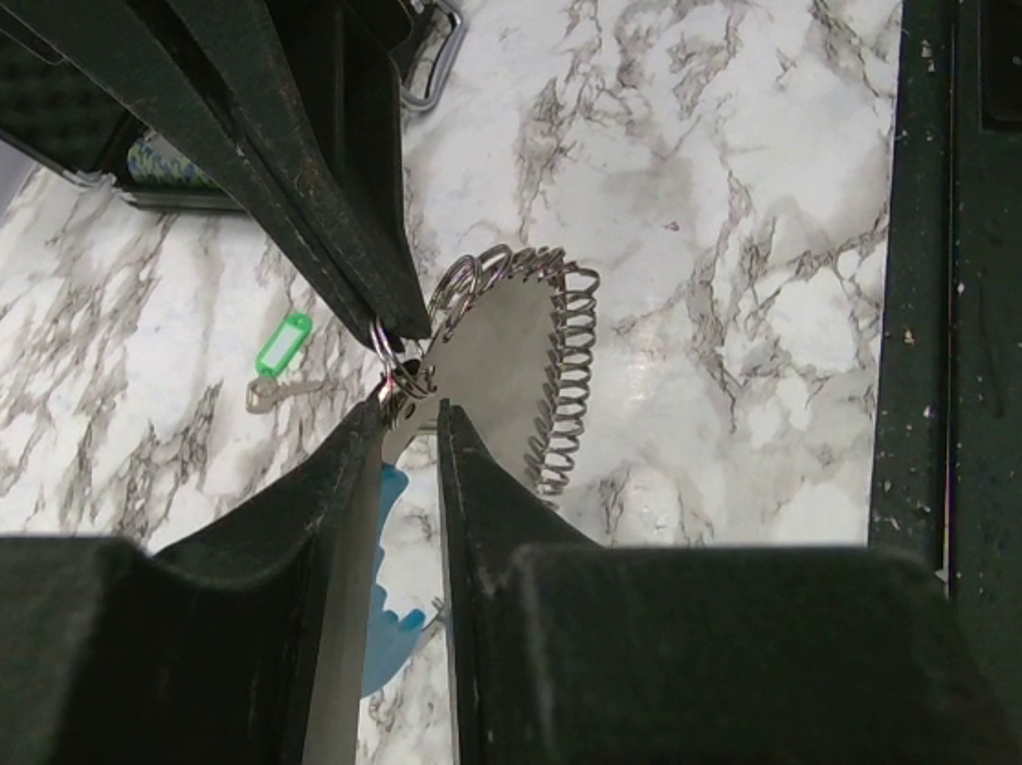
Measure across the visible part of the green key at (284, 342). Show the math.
True span ≈ 4.9 cm
Opposite edges: (260, 375), (305, 315)
Apparent span = √((305 - 260)² + (375 - 315)²) = 75 px
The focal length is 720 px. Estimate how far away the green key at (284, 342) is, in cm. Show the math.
Distance = focal length · true span / apparent span = 720 · 4.9 / 75 = 47.0 cm
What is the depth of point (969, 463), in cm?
31.2
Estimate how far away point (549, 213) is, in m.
0.446
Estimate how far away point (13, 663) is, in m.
0.031
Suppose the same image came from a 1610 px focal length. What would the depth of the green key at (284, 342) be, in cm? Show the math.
Distance = focal length · true span / apparent span = 1610 · 4.9 / 75 = 105.2 cm
